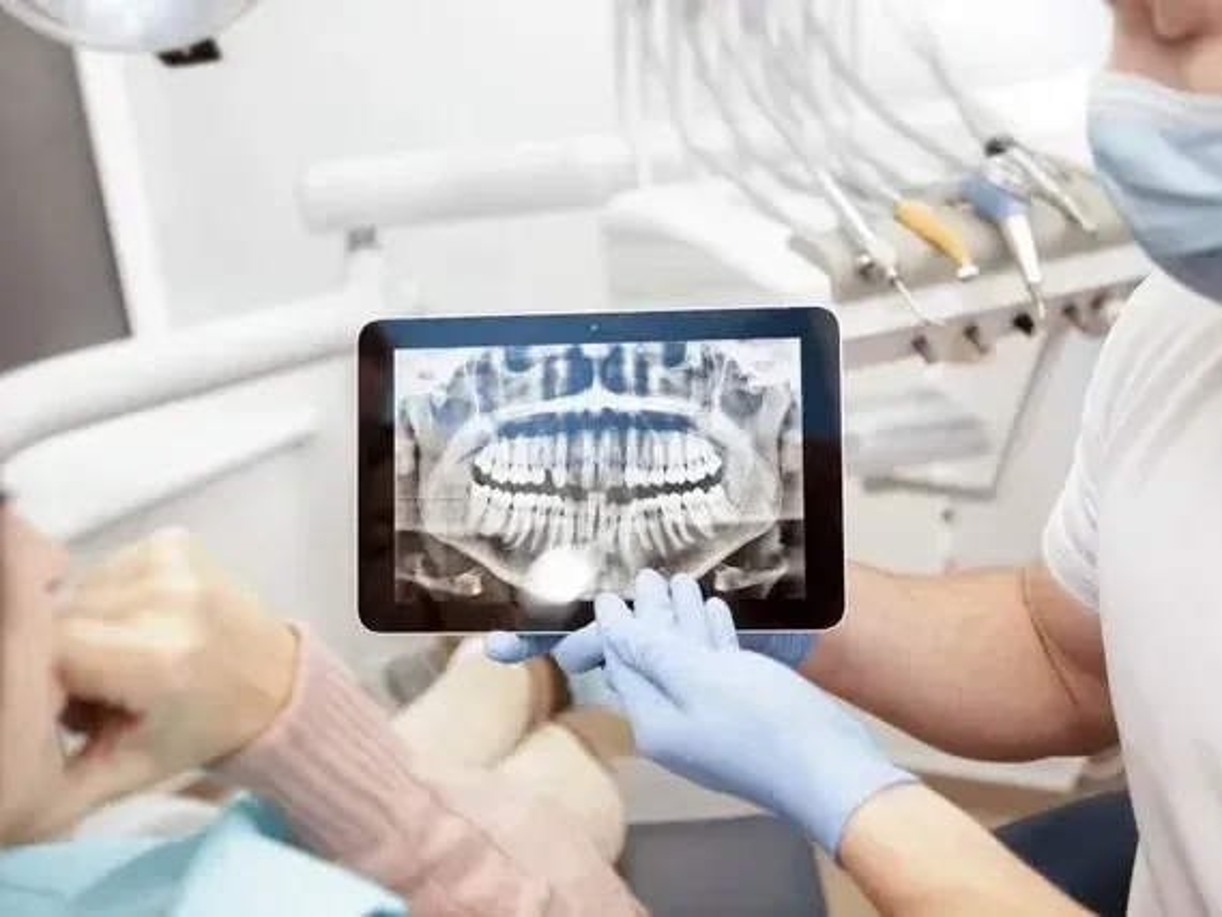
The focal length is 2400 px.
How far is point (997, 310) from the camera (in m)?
1.604
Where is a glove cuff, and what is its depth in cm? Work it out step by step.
Location: (851, 799)
Edges: (812, 836), (890, 763)
Size in the image = sqrt((890 - 812)**2 + (836 - 763)**2) = 107 px
Actual size ~ 5.7 cm
Distance from the camera = focal length * actual size / size in the image = 2400 * 5.7 / 107 = 127.9 cm
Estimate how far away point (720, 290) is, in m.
1.643
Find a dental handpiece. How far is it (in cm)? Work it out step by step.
Location: (868, 243)
Edges: (817, 168), (926, 323)
Size in the image = sqrt((926 - 817)**2 + (323 - 168)**2) = 189 px
Actual size ~ 12.3 cm
Distance from the camera = focal length * actual size / size in the image = 2400 * 12.3 / 189 = 156.2 cm
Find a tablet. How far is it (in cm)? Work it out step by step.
Location: (600, 467)
Edges: (359, 479), (840, 449)
Size in the image = sqrt((840 - 359)**2 + (479 - 449)**2) = 482 px
Actual size ~ 26.5 cm
Distance from the camera = focal length * actual size / size in the image = 2400 * 26.5 / 482 = 132.0 cm
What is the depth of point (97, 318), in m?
2.007
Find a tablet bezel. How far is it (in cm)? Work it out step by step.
Location: (632, 331)
Edges: (361, 413), (842, 456)
Size in the image = sqrt((842 - 361)**2 + (456 - 413)**2) = 483 px
Actual size ~ 26.3 cm
Distance from the camera = focal length * actual size / size in the image = 2400 * 26.3 / 483 = 130.7 cm
